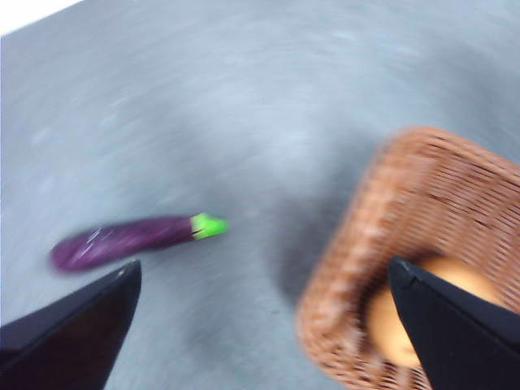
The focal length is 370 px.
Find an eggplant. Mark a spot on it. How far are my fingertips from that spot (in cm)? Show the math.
Where the fingertips would meet: at (265, 270), depth ≈ 13.3 cm
Eggplant: at (131, 242), depth ≈ 36.5 cm
Ahead = object depth − fingertip depth = 36.5 − 13.3 = 23.2 cm
Right of the fingertips ≈ -13.3 cm
Down from the fingertips ≈ 1.9 cm
Total distance = √(ahead² + right² + down²) = √(23.2² + (-13.3)² + 1.9²) = 26.8 cm
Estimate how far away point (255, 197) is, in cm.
41.6
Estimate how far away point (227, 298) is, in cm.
37.1
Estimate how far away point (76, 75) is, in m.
0.499
